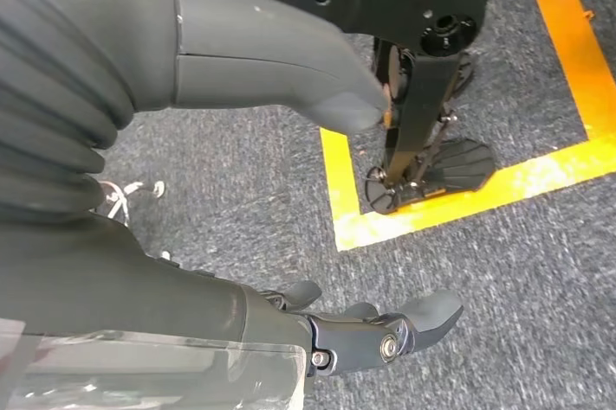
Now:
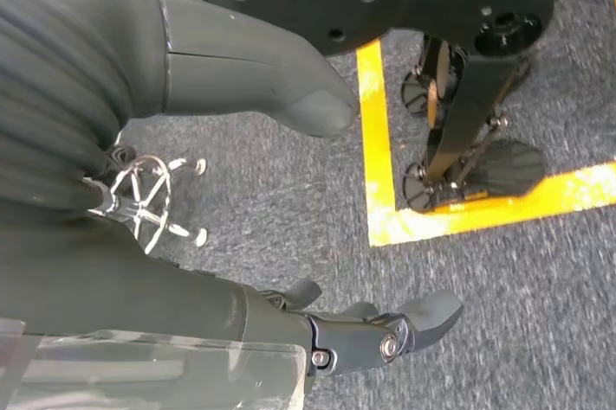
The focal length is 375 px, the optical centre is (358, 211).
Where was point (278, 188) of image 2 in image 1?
[242, 203]
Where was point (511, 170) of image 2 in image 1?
[465, 166]
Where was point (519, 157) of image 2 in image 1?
[471, 154]
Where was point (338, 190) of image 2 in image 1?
[302, 200]
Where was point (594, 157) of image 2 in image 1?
[537, 148]
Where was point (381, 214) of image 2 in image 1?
[346, 220]
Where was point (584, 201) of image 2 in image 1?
[532, 188]
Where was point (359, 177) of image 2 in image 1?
[322, 186]
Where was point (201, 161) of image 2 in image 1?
[159, 183]
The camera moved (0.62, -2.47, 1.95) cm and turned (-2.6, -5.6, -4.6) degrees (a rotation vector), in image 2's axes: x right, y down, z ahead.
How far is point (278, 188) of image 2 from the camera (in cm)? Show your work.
In image 1: (242, 203)
Lens distortion: small
Corrected for the turn = (242, 203) rotated by (2.6, 5.6, 4.6) degrees = (282, 179)
Disparity in y = 179 - 188 = -9 px, too small to triangulate
Depth ≈ 95.8 cm
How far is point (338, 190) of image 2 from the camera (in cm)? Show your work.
In image 1: (302, 200)
Lens distortion: small
Corrected for the turn = (302, 200) rotated by (2.6, 5.6, 4.6) degrees = (341, 180)
Disparity in y = 180 - 190 = -10 px
Pixels from centre = 180 - 211 = -31 px
Depth = (focal length × move down - pixels from centre × move ahead) / disparity = (375 × (-2.47) - (-31) × 1.95) / (-10) = (-926.25 - (-60.45)) / (-10) = -865.8 / (-10) = 86.6 cm
